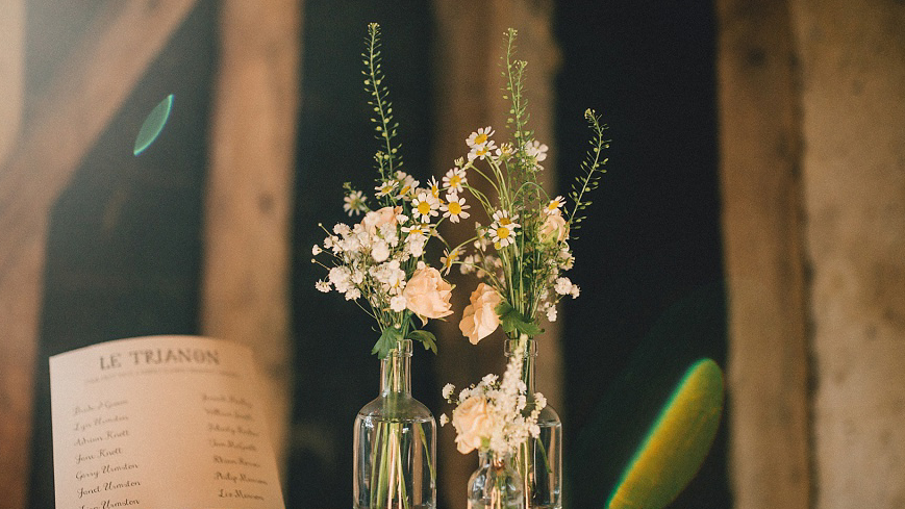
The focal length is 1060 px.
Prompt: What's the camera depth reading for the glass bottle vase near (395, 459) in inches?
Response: 32.5 in

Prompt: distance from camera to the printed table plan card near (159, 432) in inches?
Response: 34.1 in

